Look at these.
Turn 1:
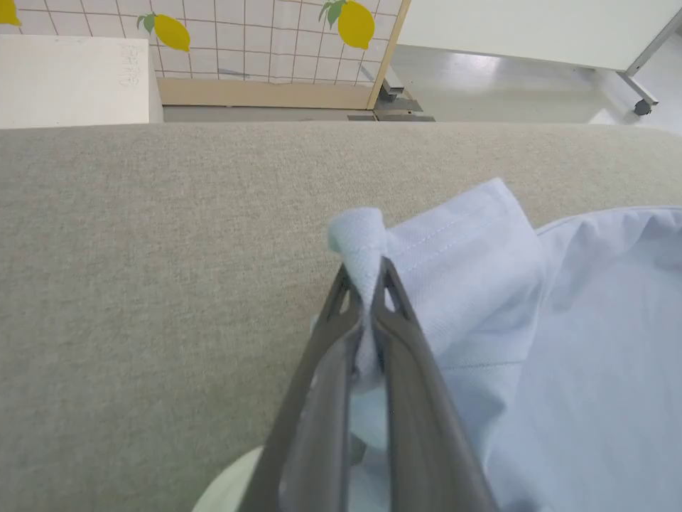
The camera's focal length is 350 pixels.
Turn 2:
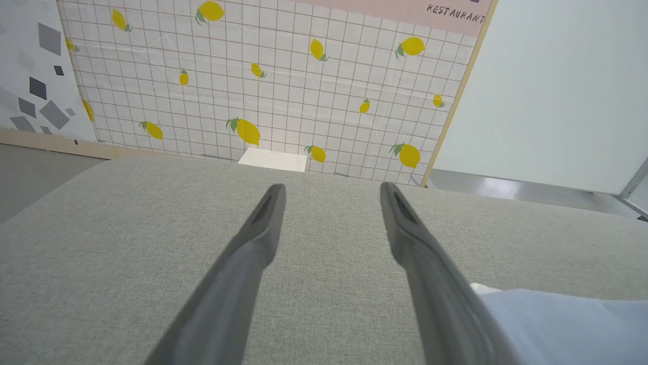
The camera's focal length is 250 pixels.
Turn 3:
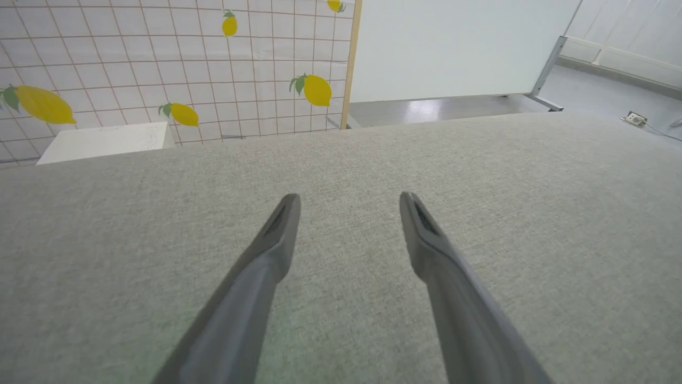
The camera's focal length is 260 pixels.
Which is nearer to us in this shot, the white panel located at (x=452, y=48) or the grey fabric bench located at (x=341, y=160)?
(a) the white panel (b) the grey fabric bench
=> (b)
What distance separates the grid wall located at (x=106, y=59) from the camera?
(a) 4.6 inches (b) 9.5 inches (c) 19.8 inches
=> (c)
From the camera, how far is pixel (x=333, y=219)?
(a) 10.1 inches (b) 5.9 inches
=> (b)
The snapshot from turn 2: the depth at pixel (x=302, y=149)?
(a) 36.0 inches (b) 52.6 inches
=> (a)
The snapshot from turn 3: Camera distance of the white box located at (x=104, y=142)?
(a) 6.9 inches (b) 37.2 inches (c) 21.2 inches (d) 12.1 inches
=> (c)
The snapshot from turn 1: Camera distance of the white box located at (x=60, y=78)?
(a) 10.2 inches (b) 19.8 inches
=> (b)
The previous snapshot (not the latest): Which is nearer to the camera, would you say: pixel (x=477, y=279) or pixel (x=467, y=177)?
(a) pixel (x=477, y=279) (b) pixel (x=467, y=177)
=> (a)
